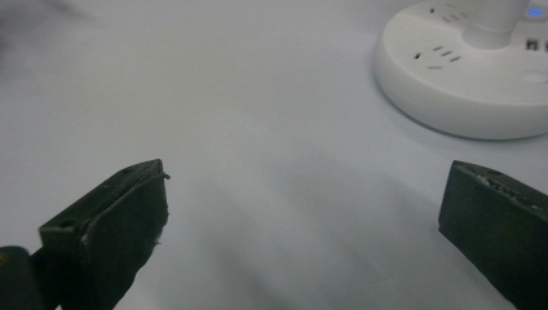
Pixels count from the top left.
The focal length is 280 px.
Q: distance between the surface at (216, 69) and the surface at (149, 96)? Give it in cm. 5.6 centimetres
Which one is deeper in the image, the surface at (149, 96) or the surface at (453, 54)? The surface at (149, 96)
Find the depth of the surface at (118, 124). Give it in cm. 20.0 centimetres
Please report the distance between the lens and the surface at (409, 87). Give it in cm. 15.6 centimetres
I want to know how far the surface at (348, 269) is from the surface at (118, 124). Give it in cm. 17.8 centimetres
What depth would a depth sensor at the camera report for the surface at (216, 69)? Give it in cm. 22.7 centimetres
